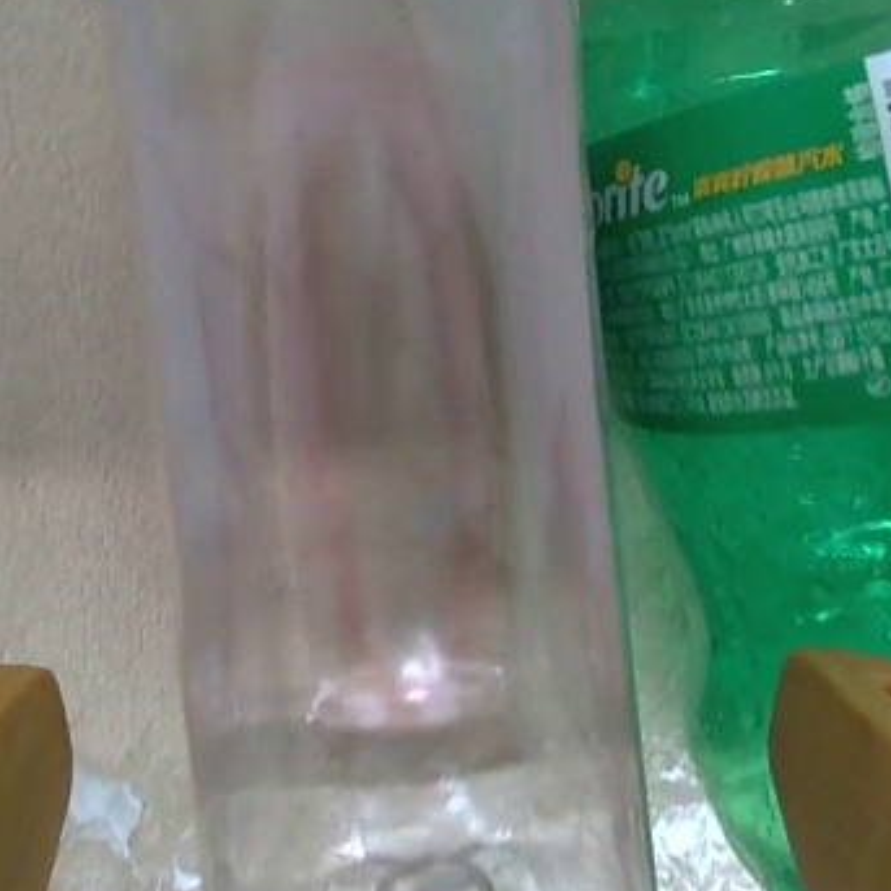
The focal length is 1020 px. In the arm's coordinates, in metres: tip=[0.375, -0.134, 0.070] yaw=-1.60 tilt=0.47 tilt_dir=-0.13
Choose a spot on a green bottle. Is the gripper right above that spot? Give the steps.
Green bottle: at (829, 367)
Where the gripper would land: (392, 574)
Gap right in the image ≈ 0.037 m
Gap up in the image ≈ 0.031 m
Image right, in the arm's axes = (cos(yaw), sin(yaw)) = (cos(-1.60), sin(-1.60)) = (-0.029, -1.000)
Image up, in the arm's axes = (-sin(yaw), cos(yaw)) = (1.000, -0.029)
Move = gap right × image right + gap up × image up = 0.037 × (-0.029, -1.000) + 0.031 × (1.000, -0.029) = (0.030, -0.038) m
New position = tip + move = (0.375, -0.134) + (0.030, -0.038) = (0.405, -0.172) m
Distance to move = √(0.030² + (-0.038)²) = 0.048 m
Lined up (within 0.02 m)? 0.048 ≥ 0.02, so no
